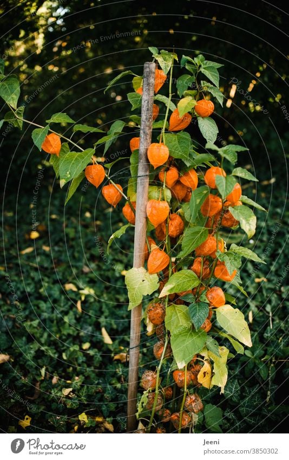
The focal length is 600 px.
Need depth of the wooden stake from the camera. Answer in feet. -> 4.6 feet
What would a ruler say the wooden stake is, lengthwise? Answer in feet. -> 2.8 feet
